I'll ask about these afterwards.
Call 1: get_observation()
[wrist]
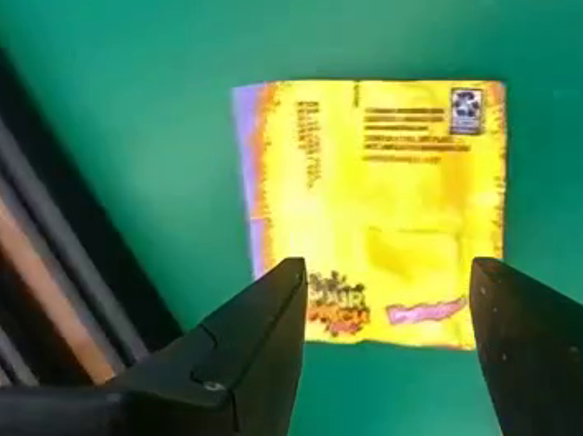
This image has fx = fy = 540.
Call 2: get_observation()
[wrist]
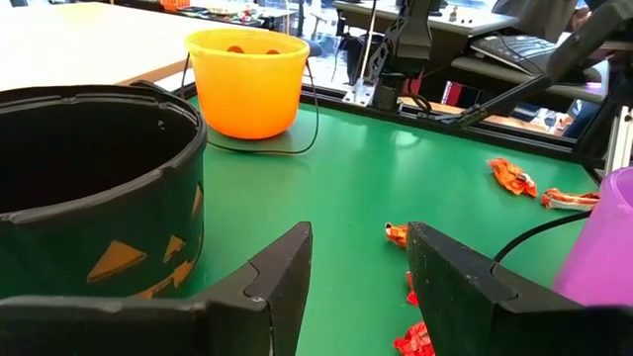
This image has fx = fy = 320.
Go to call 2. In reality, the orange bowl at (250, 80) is 5.9in wide.
